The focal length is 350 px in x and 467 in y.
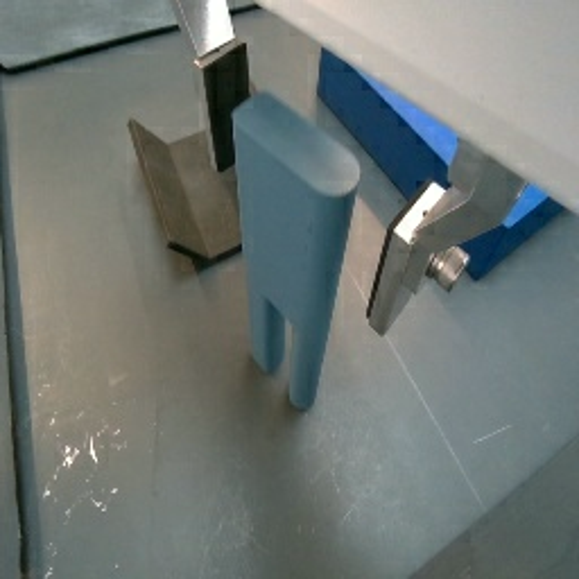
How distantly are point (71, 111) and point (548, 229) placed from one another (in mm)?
482

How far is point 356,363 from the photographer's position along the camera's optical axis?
0.842 ft

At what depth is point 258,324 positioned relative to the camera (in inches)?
8.43

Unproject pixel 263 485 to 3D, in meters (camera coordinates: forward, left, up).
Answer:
(0.219, 0.012, -0.092)

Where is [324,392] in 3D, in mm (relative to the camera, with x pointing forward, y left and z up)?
(247, -29, -54)

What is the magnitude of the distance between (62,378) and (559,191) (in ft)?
0.92

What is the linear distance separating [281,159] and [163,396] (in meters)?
0.17

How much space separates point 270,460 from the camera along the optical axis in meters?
0.23

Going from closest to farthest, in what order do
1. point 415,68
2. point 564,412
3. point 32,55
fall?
point 415,68
point 564,412
point 32,55

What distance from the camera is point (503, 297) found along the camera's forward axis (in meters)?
0.28

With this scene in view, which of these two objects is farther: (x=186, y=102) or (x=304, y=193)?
(x=186, y=102)

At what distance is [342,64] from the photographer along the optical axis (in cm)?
34.4

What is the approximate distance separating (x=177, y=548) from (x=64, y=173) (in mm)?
279

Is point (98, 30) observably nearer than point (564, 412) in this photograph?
No

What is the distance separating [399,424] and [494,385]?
76mm

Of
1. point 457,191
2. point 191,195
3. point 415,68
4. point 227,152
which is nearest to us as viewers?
point 415,68

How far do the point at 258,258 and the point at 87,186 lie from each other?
240 mm

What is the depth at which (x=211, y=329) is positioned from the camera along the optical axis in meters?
0.27

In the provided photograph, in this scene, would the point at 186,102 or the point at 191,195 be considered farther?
the point at 186,102

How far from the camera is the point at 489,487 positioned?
22.1 cm

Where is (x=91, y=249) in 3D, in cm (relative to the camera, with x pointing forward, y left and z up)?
(29.6, 16.1, 2.5)

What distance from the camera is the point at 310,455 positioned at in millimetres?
228

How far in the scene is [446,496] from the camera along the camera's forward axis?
218 millimetres
